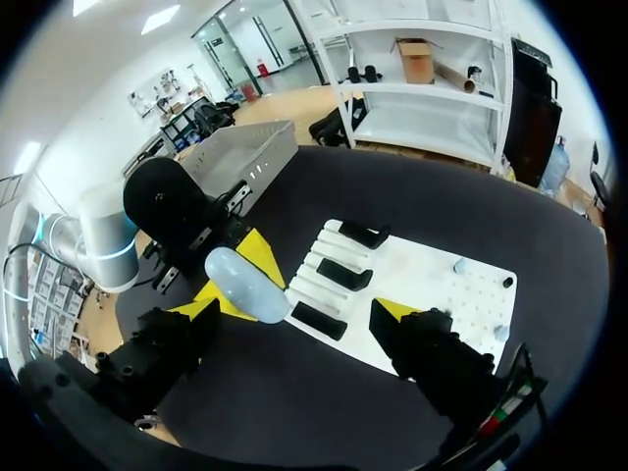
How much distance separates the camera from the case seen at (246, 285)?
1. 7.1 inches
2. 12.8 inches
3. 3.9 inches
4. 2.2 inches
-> 3. 3.9 inches
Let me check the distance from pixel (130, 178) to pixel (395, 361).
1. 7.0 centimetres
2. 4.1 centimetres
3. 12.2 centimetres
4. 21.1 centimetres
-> 4. 21.1 centimetres
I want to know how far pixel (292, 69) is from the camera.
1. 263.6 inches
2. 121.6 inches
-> 2. 121.6 inches
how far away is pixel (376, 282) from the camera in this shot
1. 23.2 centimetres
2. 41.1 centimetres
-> 1. 23.2 centimetres
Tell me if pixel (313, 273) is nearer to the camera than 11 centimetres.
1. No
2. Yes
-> 1. No
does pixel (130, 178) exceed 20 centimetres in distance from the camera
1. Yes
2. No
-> 2. No
